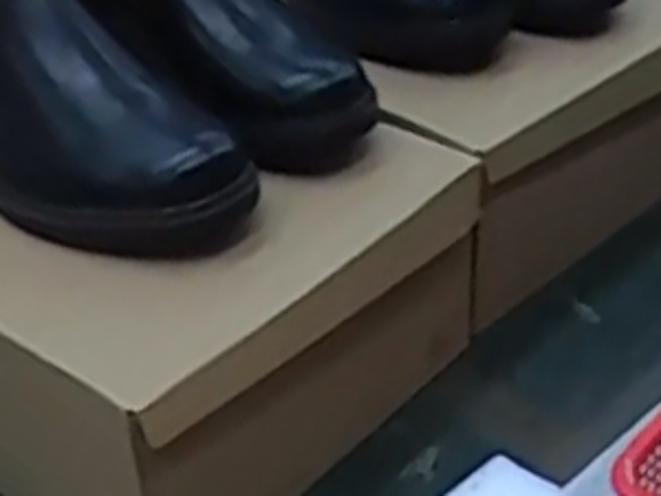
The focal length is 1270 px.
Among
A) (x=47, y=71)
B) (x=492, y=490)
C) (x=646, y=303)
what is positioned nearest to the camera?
(x=492, y=490)

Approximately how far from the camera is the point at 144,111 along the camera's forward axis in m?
0.64

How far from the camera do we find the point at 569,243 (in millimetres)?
837

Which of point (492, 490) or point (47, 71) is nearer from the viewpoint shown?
point (492, 490)

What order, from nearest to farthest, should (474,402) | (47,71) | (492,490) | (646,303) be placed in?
(492,490) < (47,71) < (474,402) < (646,303)

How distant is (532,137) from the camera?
0.73 m

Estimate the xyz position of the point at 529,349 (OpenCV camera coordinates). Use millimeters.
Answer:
(117, 59, 740)

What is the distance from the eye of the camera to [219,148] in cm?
61.3

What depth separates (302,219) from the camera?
65.3 cm

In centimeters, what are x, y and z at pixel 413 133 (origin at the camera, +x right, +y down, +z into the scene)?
(4.6, -6.3, 70.7)

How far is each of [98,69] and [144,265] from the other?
4.28 inches

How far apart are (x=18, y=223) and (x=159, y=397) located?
0.16 metres

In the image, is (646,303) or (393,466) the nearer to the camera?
(393,466)

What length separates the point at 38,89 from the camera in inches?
25.60

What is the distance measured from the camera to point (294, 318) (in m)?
0.59

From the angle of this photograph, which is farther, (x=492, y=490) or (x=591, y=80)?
(x=591, y=80)

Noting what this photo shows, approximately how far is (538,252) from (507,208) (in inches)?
3.03

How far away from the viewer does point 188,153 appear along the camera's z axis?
2.031 ft

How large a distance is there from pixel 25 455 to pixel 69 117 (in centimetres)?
17.1

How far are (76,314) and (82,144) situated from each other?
104 mm

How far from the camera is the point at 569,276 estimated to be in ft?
2.66

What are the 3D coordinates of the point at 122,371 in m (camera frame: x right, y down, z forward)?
(-0.090, 0.053, 0.549)

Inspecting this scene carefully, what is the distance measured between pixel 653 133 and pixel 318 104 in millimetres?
310
